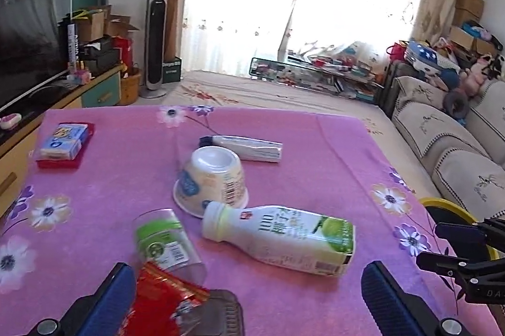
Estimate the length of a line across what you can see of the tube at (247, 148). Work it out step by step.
Real size ≈ 12.3 cm
Edge pixels: (199, 141), (281, 154)
Apparent size = sqrt((281 - 199)^2 + (154 - 141)^2) = 83 px
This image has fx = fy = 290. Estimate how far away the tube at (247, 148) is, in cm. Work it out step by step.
Depth = focal length * real size / apparent size = 290 * 12.3 / 83 = 43.0 cm
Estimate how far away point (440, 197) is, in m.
1.392
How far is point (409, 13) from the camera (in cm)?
214.3
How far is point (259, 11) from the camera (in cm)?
239.8
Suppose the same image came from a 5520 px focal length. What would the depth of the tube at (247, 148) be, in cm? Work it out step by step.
Depth = focal length * real size / apparent size = 5520 * 12.3 / 83 = 818.0 cm
